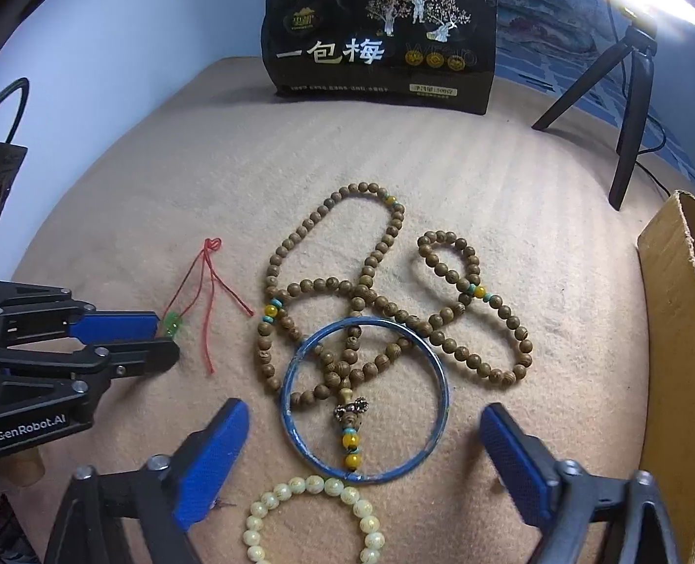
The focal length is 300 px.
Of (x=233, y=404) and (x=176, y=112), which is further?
(x=176, y=112)

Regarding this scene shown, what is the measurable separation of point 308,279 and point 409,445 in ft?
0.314

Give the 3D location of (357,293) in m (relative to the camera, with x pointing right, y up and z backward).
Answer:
(0.005, -0.006, -0.145)

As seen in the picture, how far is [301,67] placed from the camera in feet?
0.844

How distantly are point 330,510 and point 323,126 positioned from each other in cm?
27.9

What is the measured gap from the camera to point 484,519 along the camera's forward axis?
8.5 cm

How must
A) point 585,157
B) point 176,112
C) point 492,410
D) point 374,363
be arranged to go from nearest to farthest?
point 492,410 < point 374,363 < point 585,157 < point 176,112

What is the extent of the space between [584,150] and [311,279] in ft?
1.014

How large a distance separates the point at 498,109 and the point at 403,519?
362 mm

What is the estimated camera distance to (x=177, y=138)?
0.290m

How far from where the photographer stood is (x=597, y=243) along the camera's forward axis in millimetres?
154

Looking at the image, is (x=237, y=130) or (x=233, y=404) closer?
(x=233, y=404)

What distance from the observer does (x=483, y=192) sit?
0.601 feet

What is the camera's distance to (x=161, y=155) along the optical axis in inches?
10.81

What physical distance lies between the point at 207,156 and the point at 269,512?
28.3cm

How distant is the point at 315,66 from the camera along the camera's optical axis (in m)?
0.254

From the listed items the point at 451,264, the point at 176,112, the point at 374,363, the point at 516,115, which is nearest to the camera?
the point at 374,363

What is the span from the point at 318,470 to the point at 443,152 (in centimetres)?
22.4

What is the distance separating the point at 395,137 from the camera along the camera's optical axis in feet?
0.744

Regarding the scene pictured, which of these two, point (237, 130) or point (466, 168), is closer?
point (466, 168)

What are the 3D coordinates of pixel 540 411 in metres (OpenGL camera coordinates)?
(0.087, -0.056, -0.105)

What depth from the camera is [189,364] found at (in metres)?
0.137

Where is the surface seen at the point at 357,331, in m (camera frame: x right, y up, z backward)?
(0.004, -0.022, -0.133)
